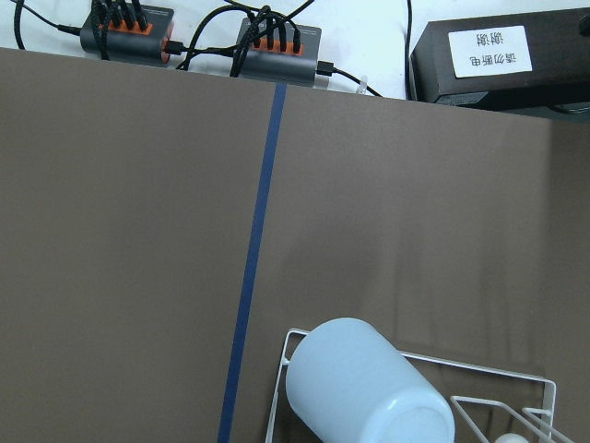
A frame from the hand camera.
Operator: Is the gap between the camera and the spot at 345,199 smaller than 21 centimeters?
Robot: nope
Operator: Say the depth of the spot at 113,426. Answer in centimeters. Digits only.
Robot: 36.0
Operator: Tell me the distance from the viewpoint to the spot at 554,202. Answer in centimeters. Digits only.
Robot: 38.3
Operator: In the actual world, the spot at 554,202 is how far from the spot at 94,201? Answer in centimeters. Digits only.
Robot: 41.4
